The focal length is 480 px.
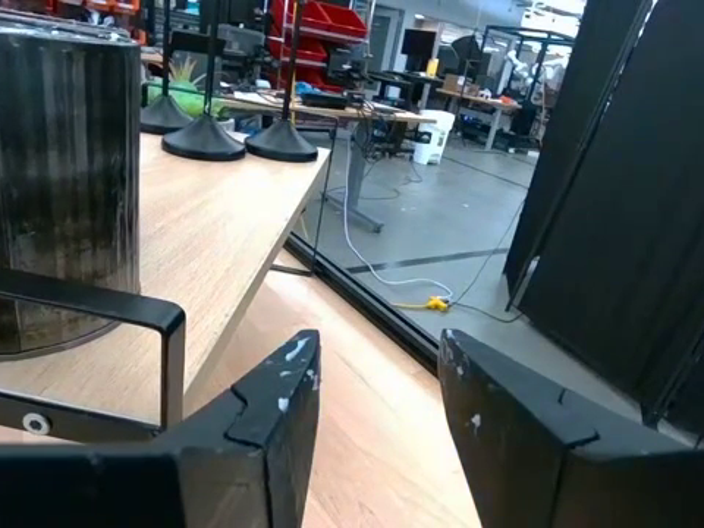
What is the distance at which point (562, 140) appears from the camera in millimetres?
2338

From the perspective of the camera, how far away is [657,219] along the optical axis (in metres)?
1.894

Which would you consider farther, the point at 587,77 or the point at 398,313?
the point at 587,77

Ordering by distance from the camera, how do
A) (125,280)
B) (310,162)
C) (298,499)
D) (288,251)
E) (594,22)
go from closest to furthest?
1. (298,499)
2. (125,280)
3. (310,162)
4. (288,251)
5. (594,22)

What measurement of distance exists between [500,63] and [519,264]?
4218mm

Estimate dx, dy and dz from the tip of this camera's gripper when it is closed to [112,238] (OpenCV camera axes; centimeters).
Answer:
(-8.3, -2.8, 4.0)

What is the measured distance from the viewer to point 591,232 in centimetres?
216.3

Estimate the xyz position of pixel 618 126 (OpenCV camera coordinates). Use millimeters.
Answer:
(1122, -579, 2040)

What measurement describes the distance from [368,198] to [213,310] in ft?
12.676

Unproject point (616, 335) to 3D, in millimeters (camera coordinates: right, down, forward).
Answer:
(1131, 305, 2061)

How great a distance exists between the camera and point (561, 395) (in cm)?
7.3

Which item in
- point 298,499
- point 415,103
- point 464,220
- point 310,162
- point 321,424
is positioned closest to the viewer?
point 298,499

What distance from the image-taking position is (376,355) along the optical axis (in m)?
0.428

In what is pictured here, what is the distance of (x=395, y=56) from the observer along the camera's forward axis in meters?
5.358

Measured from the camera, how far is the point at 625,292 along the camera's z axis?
202.3 centimetres

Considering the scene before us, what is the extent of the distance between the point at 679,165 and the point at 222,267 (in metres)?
2.091

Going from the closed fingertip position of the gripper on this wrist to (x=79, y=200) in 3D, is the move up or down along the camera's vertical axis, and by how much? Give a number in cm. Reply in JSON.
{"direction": "up", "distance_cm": 3.8}

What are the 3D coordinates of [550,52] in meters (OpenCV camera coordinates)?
(2.378, -2.544, 5.771)

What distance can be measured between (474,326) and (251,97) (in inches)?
63.79

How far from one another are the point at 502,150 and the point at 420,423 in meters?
6.841

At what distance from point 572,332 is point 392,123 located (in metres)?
1.764

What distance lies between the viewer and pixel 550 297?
237.7 centimetres

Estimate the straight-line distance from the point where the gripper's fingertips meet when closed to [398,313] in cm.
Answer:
36.6

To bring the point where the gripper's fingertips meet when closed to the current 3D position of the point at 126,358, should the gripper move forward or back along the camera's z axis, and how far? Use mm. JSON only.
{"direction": "forward", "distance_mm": 37}

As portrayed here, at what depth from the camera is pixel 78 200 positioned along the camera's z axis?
134mm

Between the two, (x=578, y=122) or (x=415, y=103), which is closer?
(x=578, y=122)

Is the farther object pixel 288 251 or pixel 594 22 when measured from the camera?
pixel 594 22
